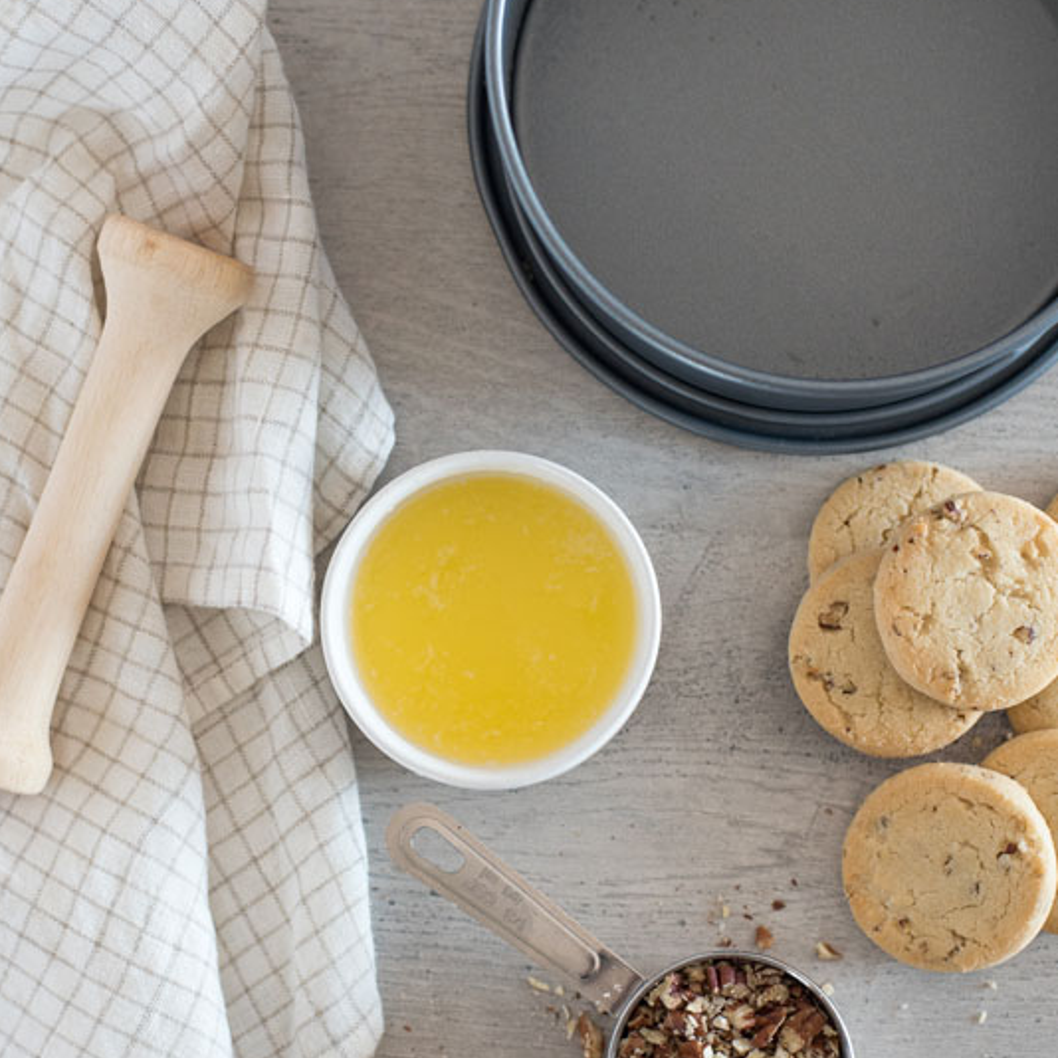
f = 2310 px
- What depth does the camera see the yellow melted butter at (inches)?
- 26.0in
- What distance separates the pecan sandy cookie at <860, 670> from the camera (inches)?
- 25.9in
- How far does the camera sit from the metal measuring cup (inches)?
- 25.9in
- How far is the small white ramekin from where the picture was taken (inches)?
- 25.8in
